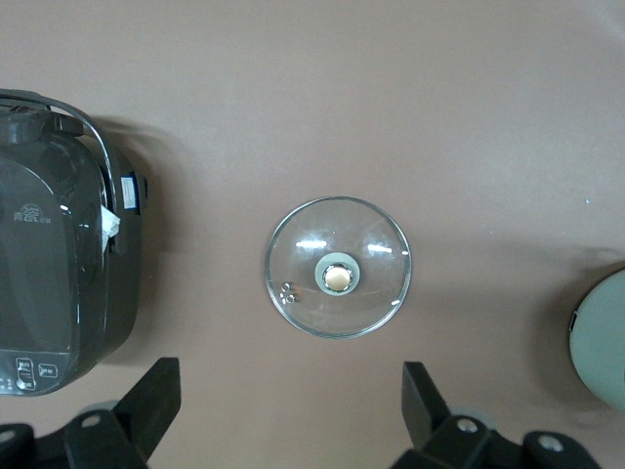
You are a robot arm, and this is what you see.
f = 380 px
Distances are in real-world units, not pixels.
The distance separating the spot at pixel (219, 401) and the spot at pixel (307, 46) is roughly 61.1 centimeters.
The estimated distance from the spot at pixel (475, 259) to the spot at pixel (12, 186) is 64.2 centimeters.
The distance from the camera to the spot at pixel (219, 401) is 66.7 centimeters.
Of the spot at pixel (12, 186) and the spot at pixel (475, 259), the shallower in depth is the spot at pixel (12, 186).
